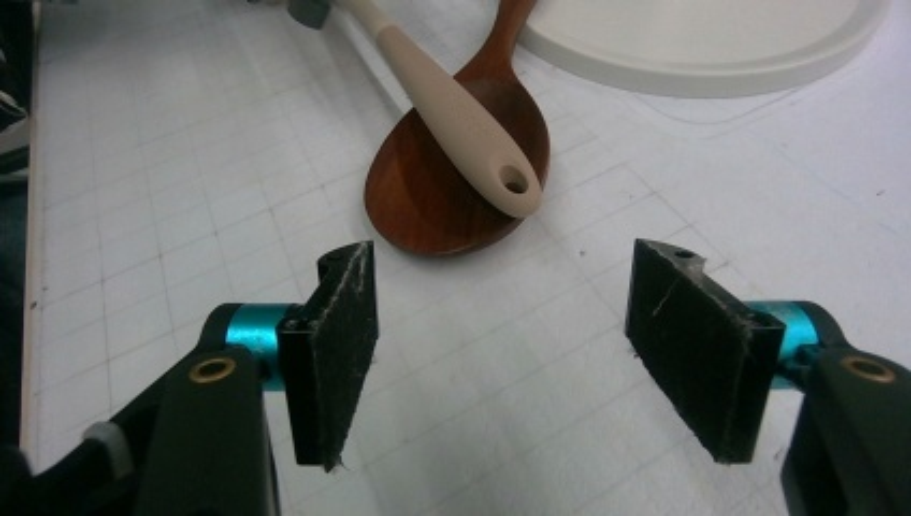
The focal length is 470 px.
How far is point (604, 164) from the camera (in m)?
0.199
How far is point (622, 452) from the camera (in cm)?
13.6
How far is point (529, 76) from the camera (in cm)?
23.7
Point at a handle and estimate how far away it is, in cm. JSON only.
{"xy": [480, 145], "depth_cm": 16.5}
